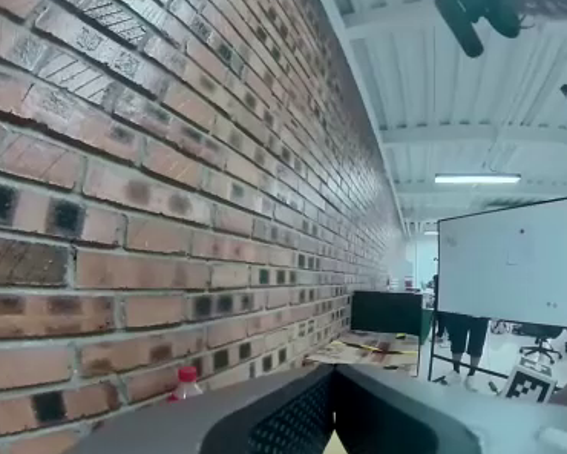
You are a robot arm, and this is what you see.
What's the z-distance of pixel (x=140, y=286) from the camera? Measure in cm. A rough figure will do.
Pixel (x=140, y=286) sits about 35 centimeters away.

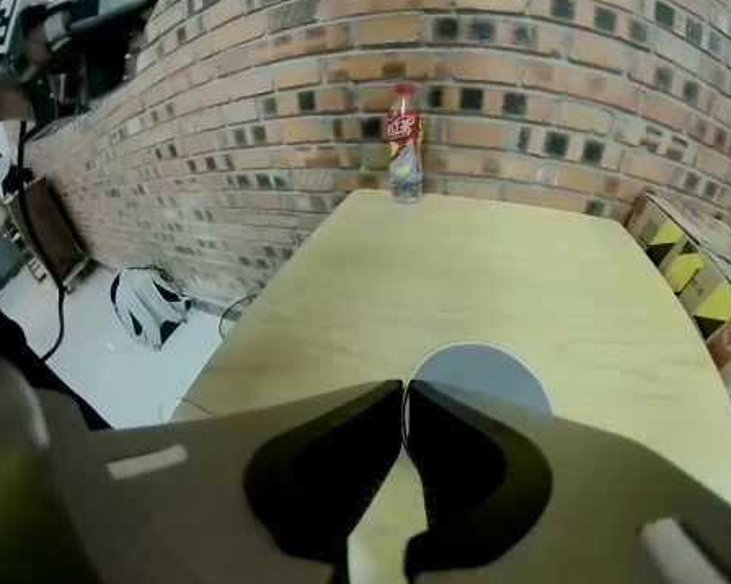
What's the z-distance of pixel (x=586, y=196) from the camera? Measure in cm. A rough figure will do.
Pixel (x=586, y=196) sits about 31 centimeters away.

